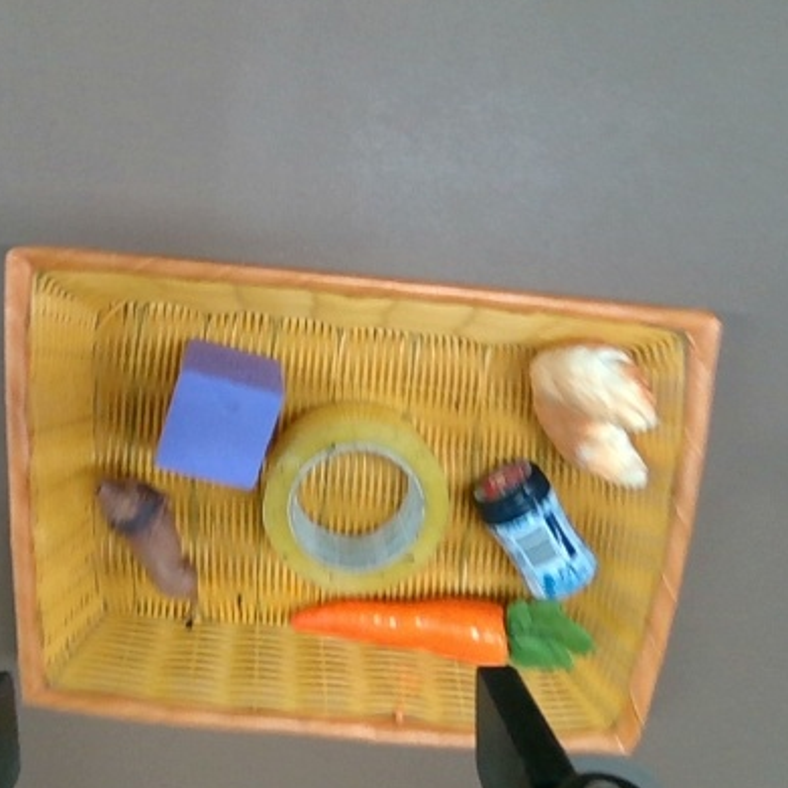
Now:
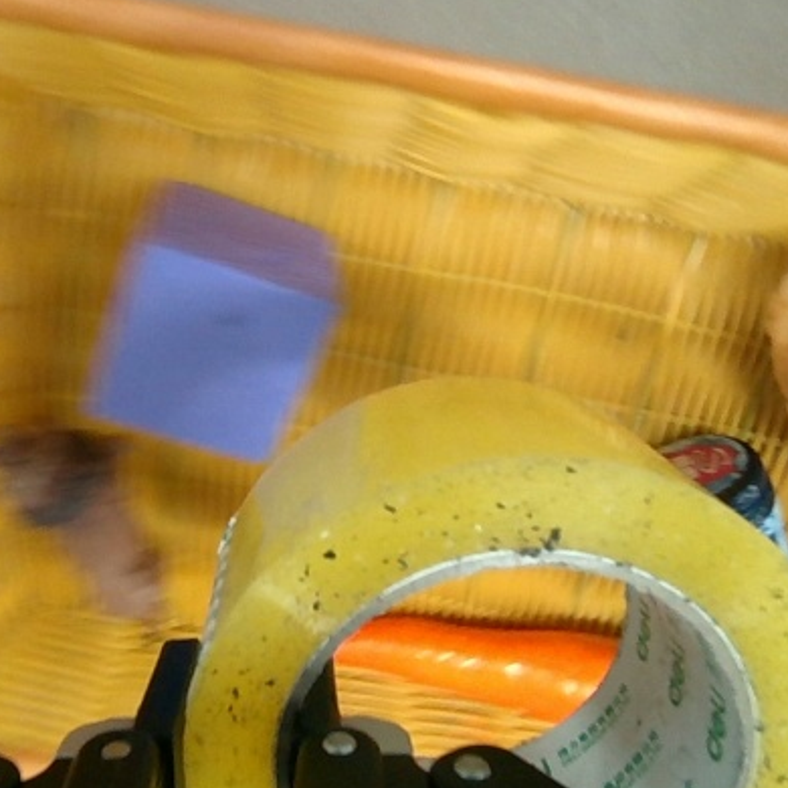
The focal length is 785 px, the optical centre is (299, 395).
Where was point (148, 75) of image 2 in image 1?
[180, 289]
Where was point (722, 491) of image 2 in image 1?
[516, 488]
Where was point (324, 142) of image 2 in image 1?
[273, 312]
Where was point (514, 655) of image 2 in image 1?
[420, 614]
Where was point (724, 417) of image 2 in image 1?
[524, 449]
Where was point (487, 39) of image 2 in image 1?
[357, 252]
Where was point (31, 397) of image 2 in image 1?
[110, 470]
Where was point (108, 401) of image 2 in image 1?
[166, 457]
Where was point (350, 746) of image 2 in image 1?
on the gripper
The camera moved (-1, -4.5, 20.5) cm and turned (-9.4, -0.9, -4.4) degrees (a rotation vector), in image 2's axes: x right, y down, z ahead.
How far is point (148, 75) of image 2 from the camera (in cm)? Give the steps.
Match in image 1: (180, 289)
Lens distortion: small
Without the rotation = (180, 289) rotated by (9.4, 0.9, 4.4) degrees = (202, 145)
Disparity in y = 145 − 75 = 70 px
Pixels from centre = 145 − 395 = -250 px
Depth = (focal length × move down − pixels from centre × move ahead) ÷ disparity = (785 × (-4.5) − (-250) × 20.5) ÷ 70 = (-3532.5 − (-5125)) ÷ 70 = 1592.5 ÷ 70 = 22.8 cm
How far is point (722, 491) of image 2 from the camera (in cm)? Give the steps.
Match in image 1: (516, 488)
Lens distortion: small
Without the rotation = (516, 488) rotated by (9.4, 0.9, 4.4) degrees = (525, 376)
Disparity in x = 525 − 722 = -197 px
Pixels from centre = 525 − 299 = 226 px
Depth = (focal length × move right − pixels from centre × move ahead) ÷ disparity = (785 × (-1) − 226 × 20.5) ÷ (-197) = (-785 − 4633) ÷ (-197) = -5418 ÷ (-197) = 27.5 cm
